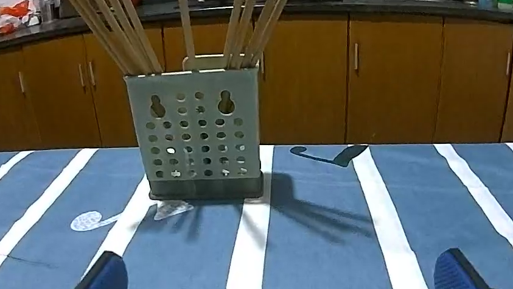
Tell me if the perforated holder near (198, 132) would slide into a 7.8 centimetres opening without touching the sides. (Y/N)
N
